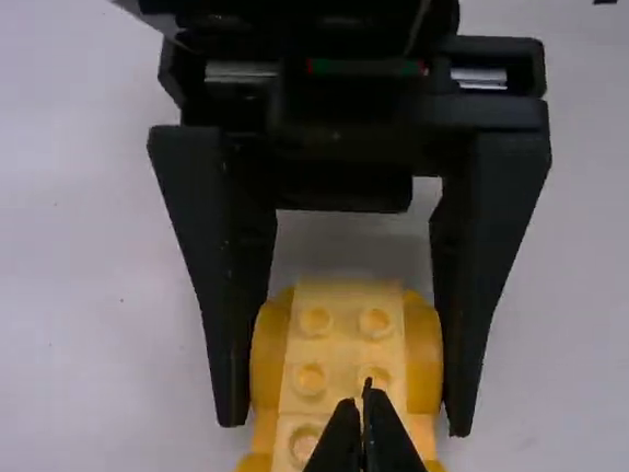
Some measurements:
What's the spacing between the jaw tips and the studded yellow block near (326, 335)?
The studded yellow block near (326, 335) is 2.5 cm away.
